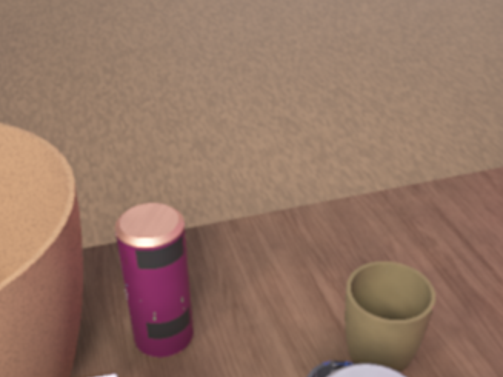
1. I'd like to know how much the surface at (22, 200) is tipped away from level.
82°
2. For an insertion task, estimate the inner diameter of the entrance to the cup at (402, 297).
3 in
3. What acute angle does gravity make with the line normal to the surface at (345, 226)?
0°
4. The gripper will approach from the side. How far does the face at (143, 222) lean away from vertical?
90°
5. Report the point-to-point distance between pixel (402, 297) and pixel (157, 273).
9 in
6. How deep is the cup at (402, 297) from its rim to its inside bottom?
3 in
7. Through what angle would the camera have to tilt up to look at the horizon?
35°
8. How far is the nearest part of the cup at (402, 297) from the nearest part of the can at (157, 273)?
5 in
